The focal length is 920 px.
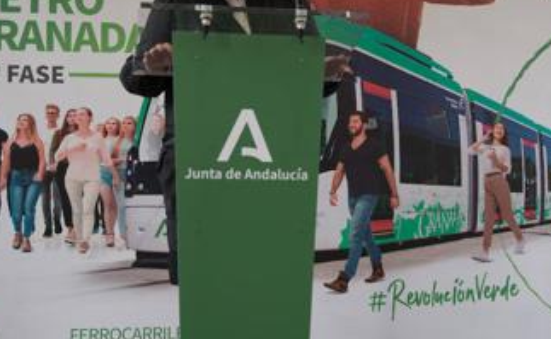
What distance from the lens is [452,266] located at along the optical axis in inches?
166

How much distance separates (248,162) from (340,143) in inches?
82.0

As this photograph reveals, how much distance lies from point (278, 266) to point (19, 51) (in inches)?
93.7

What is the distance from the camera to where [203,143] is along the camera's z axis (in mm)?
2132

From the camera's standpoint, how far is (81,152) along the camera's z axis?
414 cm

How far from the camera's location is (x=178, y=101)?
212 cm

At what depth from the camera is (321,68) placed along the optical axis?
217 cm

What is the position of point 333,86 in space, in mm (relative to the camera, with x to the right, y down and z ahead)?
(157, -227, 2480)

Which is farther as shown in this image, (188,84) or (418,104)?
(418,104)

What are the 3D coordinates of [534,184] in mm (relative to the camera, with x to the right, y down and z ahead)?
(1236, 74, 4287)

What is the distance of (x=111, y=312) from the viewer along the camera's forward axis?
13.5 ft

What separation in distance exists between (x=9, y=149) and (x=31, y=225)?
35cm

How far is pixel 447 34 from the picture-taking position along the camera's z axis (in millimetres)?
4248

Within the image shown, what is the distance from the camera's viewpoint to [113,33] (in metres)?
4.17

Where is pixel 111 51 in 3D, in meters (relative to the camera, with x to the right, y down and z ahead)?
(-0.72, -0.52, 4.17)

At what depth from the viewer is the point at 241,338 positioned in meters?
2.18

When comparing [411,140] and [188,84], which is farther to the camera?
[411,140]

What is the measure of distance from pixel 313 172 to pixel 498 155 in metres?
2.34

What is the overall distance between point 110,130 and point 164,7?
82.1 inches

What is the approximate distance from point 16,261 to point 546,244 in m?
2.41

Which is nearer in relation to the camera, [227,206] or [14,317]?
[227,206]
